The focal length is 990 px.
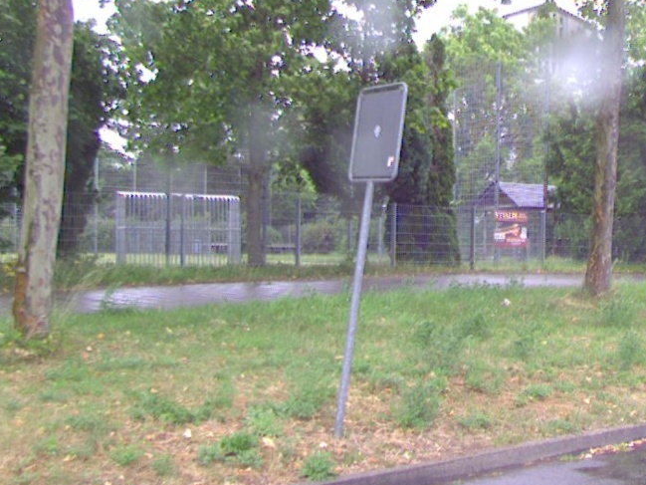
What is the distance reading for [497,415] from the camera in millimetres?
7915

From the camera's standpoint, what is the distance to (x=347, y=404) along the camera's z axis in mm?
7789

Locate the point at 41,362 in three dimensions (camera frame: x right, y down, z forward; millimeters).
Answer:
(-2260, 940, 8420)

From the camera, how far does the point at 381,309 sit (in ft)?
40.1

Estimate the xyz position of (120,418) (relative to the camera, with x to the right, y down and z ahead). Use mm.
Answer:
(-1345, 1159, 6957)

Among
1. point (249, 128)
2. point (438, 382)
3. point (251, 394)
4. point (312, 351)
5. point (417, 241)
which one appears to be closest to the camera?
point (251, 394)

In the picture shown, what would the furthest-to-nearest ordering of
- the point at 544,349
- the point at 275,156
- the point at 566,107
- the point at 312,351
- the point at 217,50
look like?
the point at 566,107
the point at 275,156
the point at 217,50
the point at 544,349
the point at 312,351

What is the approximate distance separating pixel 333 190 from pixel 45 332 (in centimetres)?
1513

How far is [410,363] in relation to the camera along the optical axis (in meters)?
8.94

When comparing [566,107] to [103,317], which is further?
[566,107]

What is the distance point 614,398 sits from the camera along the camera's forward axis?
8693mm

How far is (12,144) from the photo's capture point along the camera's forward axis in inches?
680

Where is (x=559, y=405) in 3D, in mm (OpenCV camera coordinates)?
(2067, 1365, 8389)

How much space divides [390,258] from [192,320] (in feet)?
35.6

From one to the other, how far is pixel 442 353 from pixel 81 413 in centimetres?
366

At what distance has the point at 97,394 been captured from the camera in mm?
7508

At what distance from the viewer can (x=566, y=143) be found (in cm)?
2948

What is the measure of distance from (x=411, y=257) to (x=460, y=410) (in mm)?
15187

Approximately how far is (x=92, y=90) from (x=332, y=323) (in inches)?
309

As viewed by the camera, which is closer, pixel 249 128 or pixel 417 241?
pixel 249 128

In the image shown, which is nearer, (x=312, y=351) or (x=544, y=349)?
(x=312, y=351)

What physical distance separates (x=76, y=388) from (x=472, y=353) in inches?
160

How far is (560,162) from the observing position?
29260 millimetres
